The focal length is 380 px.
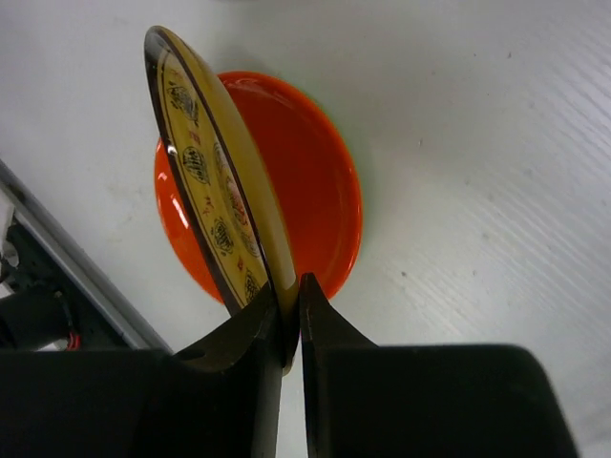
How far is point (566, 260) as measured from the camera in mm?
177

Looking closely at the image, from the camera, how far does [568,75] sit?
0.16 m

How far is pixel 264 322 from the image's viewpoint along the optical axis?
0.10 metres

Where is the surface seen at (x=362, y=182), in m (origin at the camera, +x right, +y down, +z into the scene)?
(0.031, -0.027, 0.212)

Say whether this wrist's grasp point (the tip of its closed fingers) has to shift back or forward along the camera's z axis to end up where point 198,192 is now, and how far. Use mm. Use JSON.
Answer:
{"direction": "forward", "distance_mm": 32}

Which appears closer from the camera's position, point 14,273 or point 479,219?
point 479,219

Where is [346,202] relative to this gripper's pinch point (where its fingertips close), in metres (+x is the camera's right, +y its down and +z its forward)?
(0.025, -0.034, 0.048)

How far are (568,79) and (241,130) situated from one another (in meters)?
0.14

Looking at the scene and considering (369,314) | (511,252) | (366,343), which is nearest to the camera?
(366,343)

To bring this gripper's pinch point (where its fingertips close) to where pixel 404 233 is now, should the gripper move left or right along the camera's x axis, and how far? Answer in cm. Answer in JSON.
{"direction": "right", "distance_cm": 5.9}

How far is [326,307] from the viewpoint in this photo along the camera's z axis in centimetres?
10.3

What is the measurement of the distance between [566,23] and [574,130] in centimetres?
4.3

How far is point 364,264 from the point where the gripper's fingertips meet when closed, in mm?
87

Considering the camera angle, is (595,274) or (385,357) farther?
(595,274)

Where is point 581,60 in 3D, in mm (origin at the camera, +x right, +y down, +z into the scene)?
(113, -70, 153)

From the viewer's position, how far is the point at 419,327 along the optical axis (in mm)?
222

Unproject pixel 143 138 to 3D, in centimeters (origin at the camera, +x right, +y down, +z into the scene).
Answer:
(-12.2, -6.9, 28.0)

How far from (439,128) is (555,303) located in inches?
4.10

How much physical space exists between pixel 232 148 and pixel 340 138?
8.2 centimetres

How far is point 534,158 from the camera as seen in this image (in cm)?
17.1

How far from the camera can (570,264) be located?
17.7cm

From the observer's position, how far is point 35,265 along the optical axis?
40.2cm

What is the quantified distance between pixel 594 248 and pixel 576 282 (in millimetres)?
18

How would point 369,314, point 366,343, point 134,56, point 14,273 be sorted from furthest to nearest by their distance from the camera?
point 14,273, point 134,56, point 369,314, point 366,343

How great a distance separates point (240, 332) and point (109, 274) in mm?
315

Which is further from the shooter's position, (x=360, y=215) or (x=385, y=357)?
(x=360, y=215)

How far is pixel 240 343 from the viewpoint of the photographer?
82 millimetres
